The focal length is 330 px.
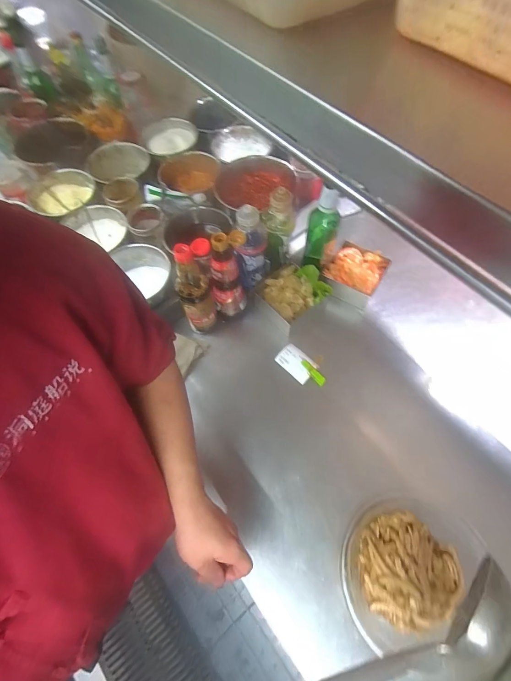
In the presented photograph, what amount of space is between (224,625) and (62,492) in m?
1.243

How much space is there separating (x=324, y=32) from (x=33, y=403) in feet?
1.205

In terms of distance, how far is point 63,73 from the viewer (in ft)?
3.282

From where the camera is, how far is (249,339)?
2.412ft

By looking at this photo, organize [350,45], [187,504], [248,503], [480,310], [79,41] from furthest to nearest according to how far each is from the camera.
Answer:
1. [79,41]
2. [480,310]
3. [248,503]
4. [187,504]
5. [350,45]

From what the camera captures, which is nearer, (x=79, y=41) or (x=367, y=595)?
(x=367, y=595)

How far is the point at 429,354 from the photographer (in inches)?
28.82

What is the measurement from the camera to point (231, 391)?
0.704 m

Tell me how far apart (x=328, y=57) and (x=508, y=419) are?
2.413ft

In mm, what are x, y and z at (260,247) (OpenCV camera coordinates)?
(9, -181, 642)

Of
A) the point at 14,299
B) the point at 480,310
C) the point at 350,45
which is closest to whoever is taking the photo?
the point at 14,299

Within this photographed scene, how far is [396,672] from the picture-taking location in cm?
32.7

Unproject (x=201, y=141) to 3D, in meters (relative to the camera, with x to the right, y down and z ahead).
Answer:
(-0.157, -0.582, 0.962)

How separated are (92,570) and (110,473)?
0.096 meters

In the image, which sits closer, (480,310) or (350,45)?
(350,45)

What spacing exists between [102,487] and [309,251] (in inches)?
25.17

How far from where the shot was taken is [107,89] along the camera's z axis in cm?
95.9

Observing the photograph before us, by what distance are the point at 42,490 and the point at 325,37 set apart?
0.429 meters

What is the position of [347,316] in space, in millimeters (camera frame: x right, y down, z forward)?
(210, -56, 747)

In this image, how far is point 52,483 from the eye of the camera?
10.25 inches

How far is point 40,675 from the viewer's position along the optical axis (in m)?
0.298

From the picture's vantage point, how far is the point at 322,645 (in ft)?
1.645

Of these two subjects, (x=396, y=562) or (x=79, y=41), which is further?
(x=79, y=41)
